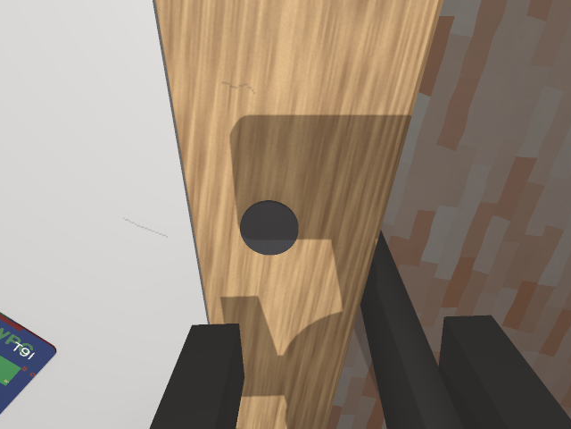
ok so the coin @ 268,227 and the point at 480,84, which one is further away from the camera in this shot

the point at 480,84

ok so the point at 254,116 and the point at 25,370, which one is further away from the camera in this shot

the point at 25,370

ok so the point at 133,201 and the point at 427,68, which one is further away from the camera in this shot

the point at 427,68

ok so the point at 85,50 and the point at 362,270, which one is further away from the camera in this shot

the point at 362,270

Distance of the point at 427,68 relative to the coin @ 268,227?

0.837 meters

